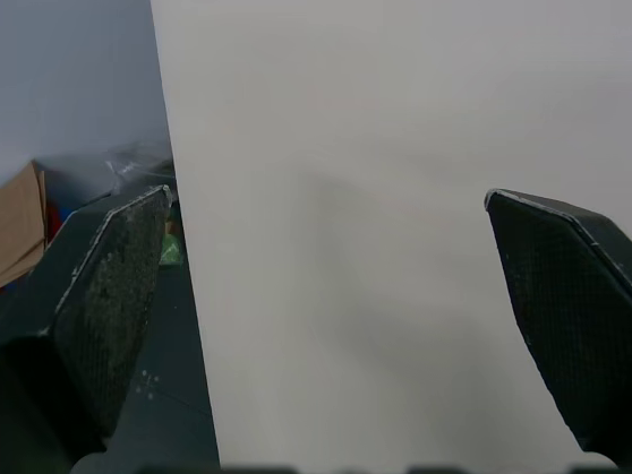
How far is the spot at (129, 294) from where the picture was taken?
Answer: 7.4 cm
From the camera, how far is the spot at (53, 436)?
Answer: 6.1 cm
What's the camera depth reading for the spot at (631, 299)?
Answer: 6.0 cm
